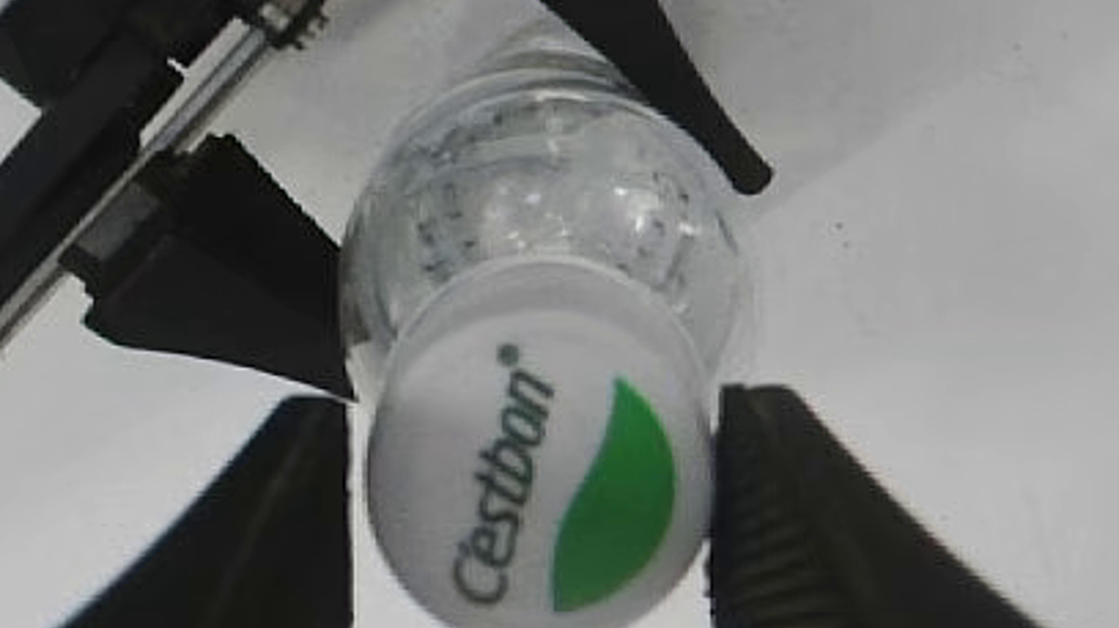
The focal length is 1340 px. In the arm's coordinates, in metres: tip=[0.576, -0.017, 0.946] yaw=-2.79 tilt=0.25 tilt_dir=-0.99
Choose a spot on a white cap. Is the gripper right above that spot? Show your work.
White cap: at (536, 494)
Spot straight below the gripper: (533, 493)
Gap right in the picture ~ 0.000 m
Gap up in the picture ~ 0.003 m
Picture right, in the arm's axes = (cos(yaw), sin(yaw)) = (cos(-2.79), sin(-2.79)) = (-0.939, -0.344)
Picture up, in the arm's axes = (-sin(yaw), cos(yaw)) = (0.344, -0.939)
Move = gap right * picture right + gap up * picture up = 0.000 * (-0.939, -0.344) + 0.003 * (0.344, -0.939) = (0.001, -0.003) m
New position = tip + move = (0.576, -0.017) + (0.001, -0.003) = (0.577, -0.020) m
Length of the move = sqrt(0.001**2 + (-0.003)**2) = 0.003 m
Lined up (within 0.02 m)? 0.003 < 0.02, so yes
